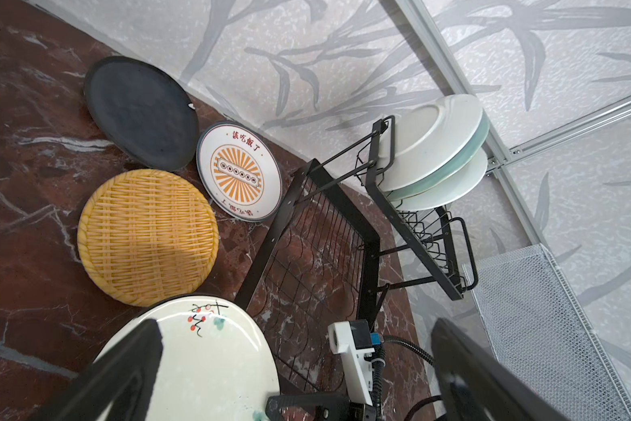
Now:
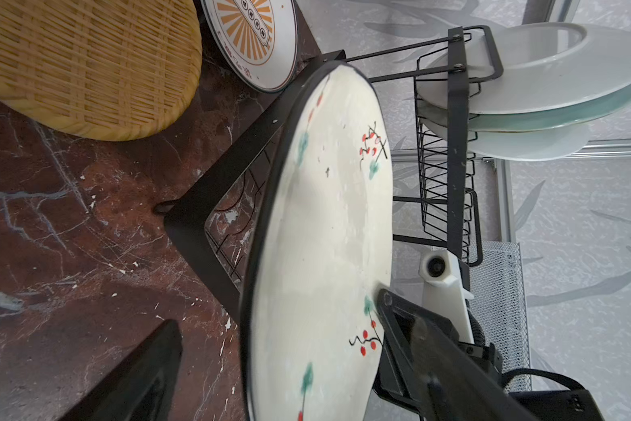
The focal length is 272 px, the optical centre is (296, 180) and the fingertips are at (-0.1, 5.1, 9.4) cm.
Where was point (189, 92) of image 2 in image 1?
[215, 248]
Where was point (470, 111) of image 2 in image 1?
[385, 192]
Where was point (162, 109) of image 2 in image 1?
[202, 267]
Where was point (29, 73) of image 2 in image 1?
[137, 283]
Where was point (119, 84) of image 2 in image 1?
[176, 265]
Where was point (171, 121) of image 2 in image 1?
[208, 272]
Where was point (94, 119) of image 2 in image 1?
[169, 292]
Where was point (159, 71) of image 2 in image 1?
[195, 246]
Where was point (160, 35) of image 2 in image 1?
[191, 225]
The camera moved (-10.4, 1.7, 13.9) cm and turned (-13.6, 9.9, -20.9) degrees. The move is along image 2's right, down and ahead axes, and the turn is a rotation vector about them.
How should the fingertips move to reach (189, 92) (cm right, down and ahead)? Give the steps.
Match in image 1: (215, 248)
Lens distortion: small, but non-square pixels can throw off triangulation
Depth ≈ 25.6 cm
Right of the camera ≈ -10.0 cm
Down from the camera ≈ -7.7 cm
Offset = (right, down, depth) - fingertips = (-10.0, -7.7, 25.6) - (-0.1, 5.1, 9.4) = (-9.9, -12.8, 16.2) cm
Is that point where the fingertips would close? no
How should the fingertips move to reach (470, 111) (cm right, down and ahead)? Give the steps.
Match in image 1: (385, 192)
Lens distortion: small
Without the rotation = (385, 192) rotated by (13.6, -9.9, 20.9) degrees = (338, 151)
Parallax in x = 338 - 470 = -132 px
Pixels from centre = 338 - 296 = 42 px
Depth = (focal length * move right - pixels from centre * move ahead) / parallax = (272 * (-10.4) - 42 * 13.9) / (-132) = (-2828.8 - 583.8) / (-132) = -3412.6 / (-132) = 25.9 cm
Right of the camera ≈ 16.7 cm
Down from the camera ≈ -6.1 cm
Offset = (right, down, depth) - fingertips = (16.7, -6.1, 25.9) - (-0.1, 5.1, 9.4) = (16.8, -11.2, 16.5) cm
Is that point where the fingertips would close? no
